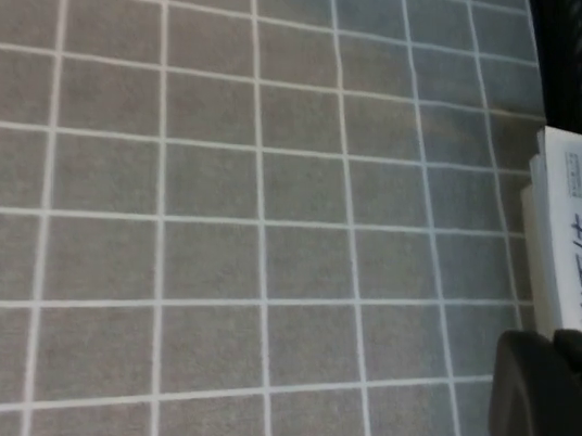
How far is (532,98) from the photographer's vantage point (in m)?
0.431

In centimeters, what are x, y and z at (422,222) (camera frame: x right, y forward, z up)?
(7.4, 36.6, -0.3)

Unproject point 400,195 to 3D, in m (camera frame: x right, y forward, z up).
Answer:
(0.061, 0.367, 0.013)

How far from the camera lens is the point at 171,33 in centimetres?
35.4

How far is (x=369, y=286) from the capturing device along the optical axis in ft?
1.113

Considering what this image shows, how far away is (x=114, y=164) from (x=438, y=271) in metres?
0.179

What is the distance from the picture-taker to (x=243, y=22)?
1.225 feet

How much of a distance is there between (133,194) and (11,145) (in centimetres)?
5.8

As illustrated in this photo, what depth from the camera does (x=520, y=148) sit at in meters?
0.412

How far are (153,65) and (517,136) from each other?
0.227 meters

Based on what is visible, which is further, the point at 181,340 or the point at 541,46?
the point at 541,46

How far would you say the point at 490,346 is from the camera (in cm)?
35.3

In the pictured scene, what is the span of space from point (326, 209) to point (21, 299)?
0.154 meters

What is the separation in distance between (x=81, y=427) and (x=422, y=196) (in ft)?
0.702

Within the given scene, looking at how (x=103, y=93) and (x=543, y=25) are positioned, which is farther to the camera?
(x=543, y=25)

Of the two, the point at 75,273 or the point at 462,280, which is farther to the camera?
the point at 462,280

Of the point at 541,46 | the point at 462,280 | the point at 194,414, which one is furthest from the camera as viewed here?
the point at 541,46

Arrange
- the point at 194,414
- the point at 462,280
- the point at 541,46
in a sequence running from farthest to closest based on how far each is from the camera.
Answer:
the point at 541,46, the point at 462,280, the point at 194,414

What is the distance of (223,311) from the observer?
0.307 meters

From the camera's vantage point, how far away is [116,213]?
0.306 metres

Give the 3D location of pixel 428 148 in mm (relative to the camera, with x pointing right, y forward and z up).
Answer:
(81, 386, 41)

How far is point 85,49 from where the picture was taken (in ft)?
1.088

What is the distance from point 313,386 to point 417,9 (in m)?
0.254
